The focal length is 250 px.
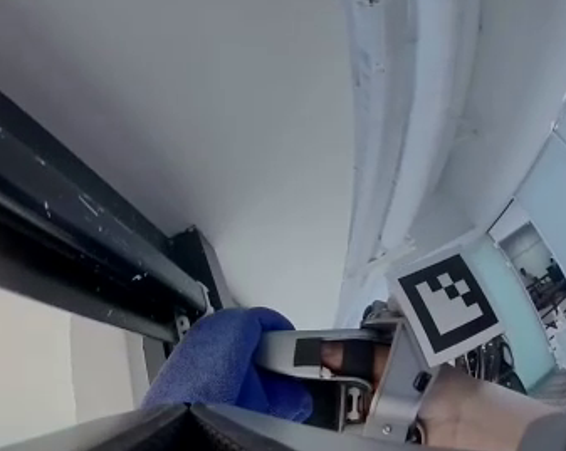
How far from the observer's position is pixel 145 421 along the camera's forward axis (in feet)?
0.20

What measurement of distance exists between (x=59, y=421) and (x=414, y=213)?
4.648 feet

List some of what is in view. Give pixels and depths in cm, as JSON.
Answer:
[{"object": "cloth", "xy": [220, 359], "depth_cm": 13.0}]

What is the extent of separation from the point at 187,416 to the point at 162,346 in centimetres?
17.7

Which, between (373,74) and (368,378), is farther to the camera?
(373,74)

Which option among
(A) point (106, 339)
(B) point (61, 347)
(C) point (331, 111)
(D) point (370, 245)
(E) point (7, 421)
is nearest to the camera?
(E) point (7, 421)

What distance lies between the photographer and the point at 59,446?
35 millimetres

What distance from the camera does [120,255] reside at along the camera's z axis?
143mm

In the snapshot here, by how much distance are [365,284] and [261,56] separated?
179.8 centimetres

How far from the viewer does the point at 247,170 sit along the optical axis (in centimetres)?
32.8

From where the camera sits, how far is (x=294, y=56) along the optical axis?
0.808 ft

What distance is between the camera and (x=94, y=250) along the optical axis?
124mm

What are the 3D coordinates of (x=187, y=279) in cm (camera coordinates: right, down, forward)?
(-9.6, 5.4, 24.3)

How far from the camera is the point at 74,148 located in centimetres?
19.3

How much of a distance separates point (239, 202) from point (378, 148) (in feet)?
1.85

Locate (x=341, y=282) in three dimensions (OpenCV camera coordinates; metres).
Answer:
(0.193, 0.176, 0.840)

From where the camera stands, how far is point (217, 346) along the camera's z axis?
139 mm

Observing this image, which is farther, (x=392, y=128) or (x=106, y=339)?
(x=392, y=128)
